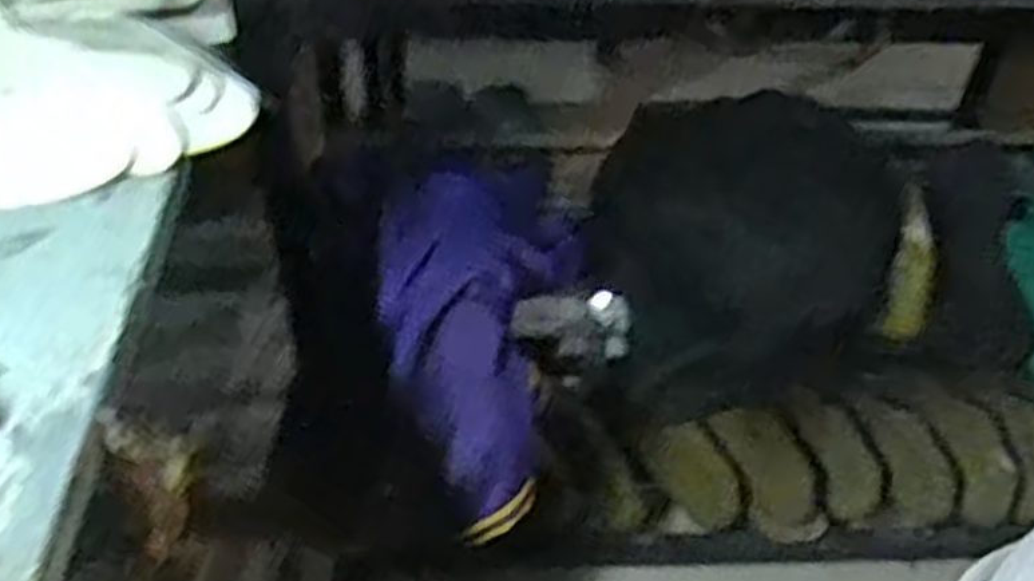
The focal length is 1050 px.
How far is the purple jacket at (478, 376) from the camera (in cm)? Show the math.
Edges: (478, 159), (478, 543)
True size ≈ 30.7 cm
Apparent size = 543 - 159 = 384 px
Distance = focal length * true size / apparent size = 1050 * 30.7 / 384 = 83.9 cm
